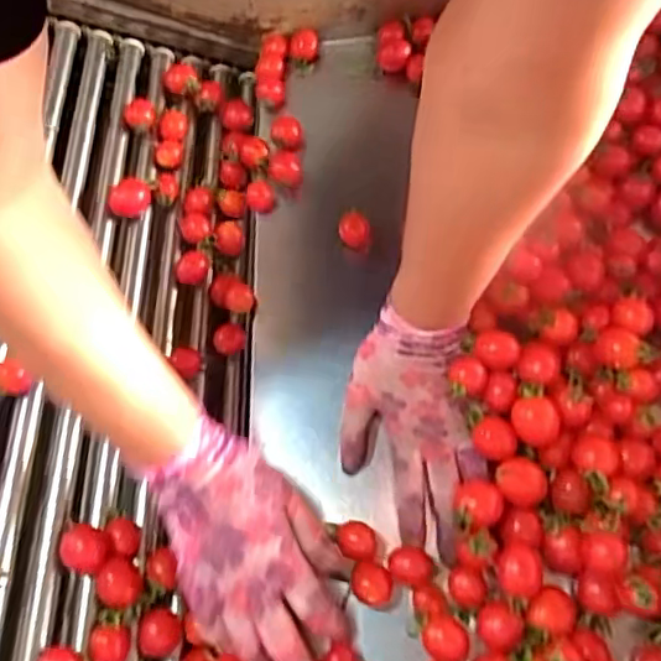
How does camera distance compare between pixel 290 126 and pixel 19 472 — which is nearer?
pixel 19 472

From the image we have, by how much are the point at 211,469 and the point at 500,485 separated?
189 mm

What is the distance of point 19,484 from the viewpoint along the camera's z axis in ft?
1.629

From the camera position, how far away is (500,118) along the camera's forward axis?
33.2cm

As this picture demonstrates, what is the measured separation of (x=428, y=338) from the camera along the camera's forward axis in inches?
20.48

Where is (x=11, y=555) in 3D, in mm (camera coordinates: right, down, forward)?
(-215, 150, 481)

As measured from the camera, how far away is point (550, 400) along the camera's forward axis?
19.72 inches

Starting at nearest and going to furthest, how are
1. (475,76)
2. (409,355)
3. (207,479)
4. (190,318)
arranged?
(475,76), (207,479), (409,355), (190,318)

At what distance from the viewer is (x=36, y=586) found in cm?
48.4

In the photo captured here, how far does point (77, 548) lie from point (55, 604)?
44 mm

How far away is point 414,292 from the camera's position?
49.0cm

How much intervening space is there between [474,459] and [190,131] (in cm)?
38.4

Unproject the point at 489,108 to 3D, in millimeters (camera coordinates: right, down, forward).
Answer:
(74, -105, 331)

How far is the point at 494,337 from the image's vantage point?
520 millimetres

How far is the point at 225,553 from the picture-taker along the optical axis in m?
0.455

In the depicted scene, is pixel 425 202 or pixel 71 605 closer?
pixel 425 202

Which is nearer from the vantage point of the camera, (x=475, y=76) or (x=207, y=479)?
(x=475, y=76)

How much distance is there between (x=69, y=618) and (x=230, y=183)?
0.369 meters

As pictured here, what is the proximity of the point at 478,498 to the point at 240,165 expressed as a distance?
345 mm

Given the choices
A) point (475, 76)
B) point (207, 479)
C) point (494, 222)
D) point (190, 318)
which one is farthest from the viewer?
point (190, 318)

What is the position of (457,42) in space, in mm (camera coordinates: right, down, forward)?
(58, -132, 320)

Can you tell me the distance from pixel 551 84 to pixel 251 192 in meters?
0.345

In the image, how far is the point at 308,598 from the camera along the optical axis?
18.13 inches
